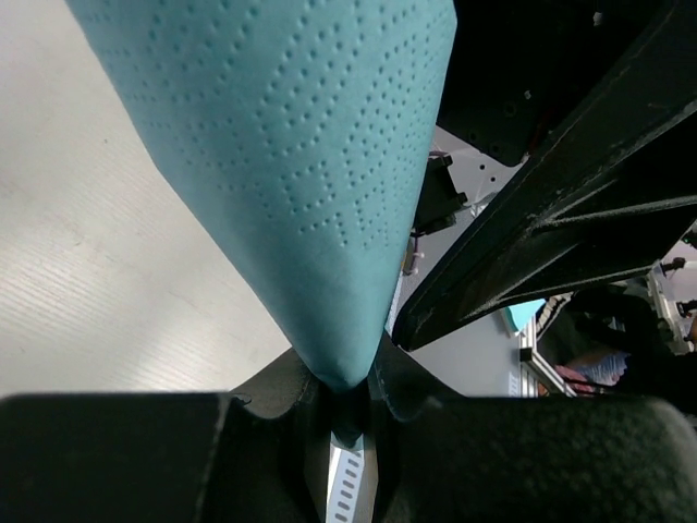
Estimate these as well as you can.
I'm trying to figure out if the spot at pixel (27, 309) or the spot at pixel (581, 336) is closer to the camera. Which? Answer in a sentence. Out of the spot at pixel (27, 309) and the spot at pixel (581, 336), closest to the camera is the spot at pixel (27, 309).
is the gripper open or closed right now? closed, pinching the blue material
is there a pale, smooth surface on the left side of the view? yes, there's a pale surface on the left.
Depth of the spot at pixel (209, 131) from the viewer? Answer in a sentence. Relative to the camera, the spot at pixel (209, 131) sits at a depth of 2.1in.
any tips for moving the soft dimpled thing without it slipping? keep a firm pinch and lift slowly
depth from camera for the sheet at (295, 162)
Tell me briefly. The sheet at (295, 162) appears at a camera distance of 2.2in.
